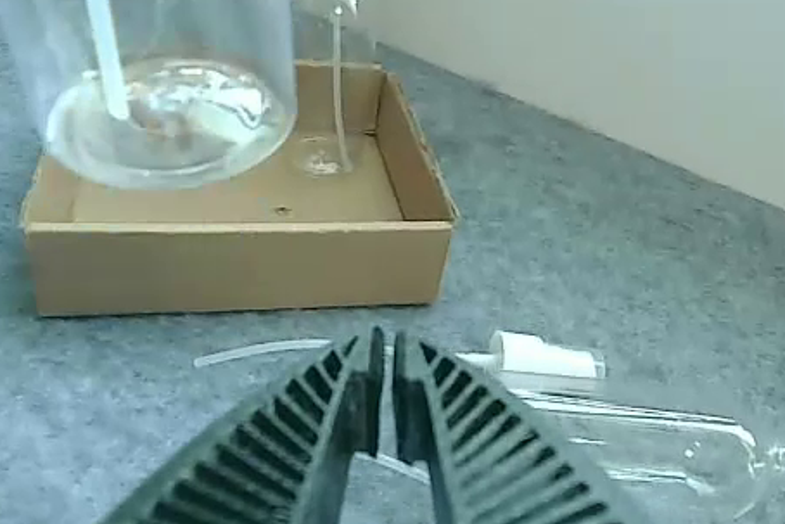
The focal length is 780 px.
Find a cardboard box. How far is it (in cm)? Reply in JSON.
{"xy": [272, 239], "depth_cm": 28.3}
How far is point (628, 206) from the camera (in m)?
0.419
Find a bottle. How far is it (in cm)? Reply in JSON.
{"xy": [332, 33], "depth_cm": 35.2}
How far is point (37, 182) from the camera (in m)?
0.284
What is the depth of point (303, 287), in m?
0.300
